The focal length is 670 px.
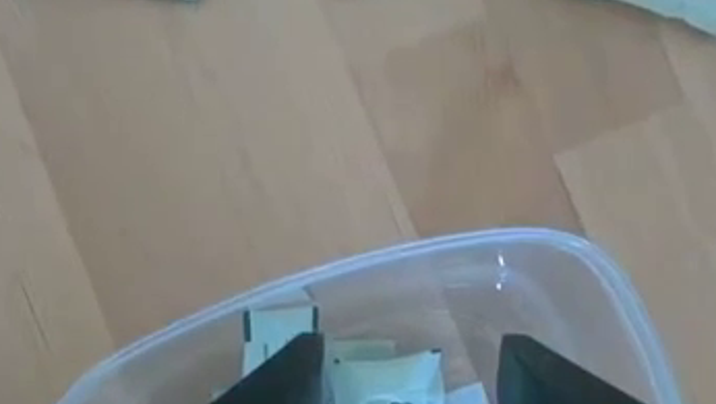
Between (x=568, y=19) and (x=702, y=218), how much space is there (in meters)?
0.07

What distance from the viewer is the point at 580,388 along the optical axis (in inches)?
3.13

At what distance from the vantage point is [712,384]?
0.650 ft

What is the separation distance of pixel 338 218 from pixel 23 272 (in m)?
0.09

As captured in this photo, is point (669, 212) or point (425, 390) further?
point (669, 212)

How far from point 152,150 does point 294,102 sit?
0.04 metres

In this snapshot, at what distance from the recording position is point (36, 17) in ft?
0.67

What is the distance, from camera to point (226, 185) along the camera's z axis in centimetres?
20.0

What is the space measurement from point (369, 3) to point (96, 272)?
11.5 cm

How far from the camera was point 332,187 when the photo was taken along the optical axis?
202 mm

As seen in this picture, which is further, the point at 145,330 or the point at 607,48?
the point at 607,48

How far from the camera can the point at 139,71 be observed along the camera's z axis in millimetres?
203

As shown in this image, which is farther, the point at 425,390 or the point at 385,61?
the point at 385,61

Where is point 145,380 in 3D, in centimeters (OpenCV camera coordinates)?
(-6.1, 5.1, 18.8)

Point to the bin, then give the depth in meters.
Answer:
(557, 278), 0.201 meters

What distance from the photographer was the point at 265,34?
20.8 centimetres

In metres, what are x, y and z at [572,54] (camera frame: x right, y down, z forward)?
(0.066, -0.045, 0.212)

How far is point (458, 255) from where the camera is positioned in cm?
19.9
